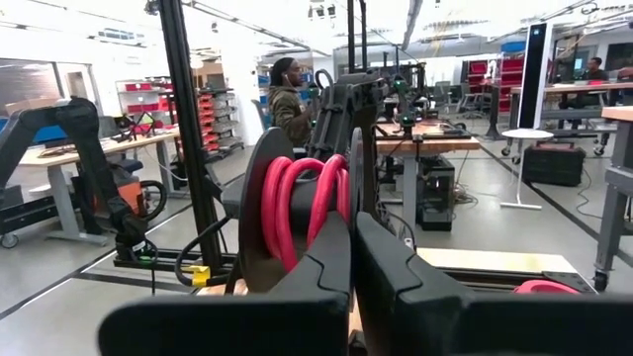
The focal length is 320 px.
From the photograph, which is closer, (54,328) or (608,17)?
(54,328)

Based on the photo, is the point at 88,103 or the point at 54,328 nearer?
the point at 88,103

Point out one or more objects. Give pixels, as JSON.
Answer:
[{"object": "coil", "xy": [321, 214]}]

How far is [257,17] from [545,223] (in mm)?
4962

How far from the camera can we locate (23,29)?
165.53 inches

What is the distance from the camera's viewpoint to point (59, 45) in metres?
4.490

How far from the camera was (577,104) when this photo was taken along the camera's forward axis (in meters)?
4.553

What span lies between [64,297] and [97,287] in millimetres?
173

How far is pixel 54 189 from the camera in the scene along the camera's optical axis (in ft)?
8.836

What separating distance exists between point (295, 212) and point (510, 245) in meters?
2.658

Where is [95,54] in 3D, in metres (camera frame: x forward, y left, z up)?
(4.806, 3.328, 1.817)

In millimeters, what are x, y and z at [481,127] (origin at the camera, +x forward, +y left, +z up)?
(5236, -2729, 786)

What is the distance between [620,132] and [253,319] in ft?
7.013

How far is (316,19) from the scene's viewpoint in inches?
209.27

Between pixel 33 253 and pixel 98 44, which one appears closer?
pixel 33 253

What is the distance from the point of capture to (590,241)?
2274mm

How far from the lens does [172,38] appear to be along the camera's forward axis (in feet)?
1.946

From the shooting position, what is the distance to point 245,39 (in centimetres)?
537.3
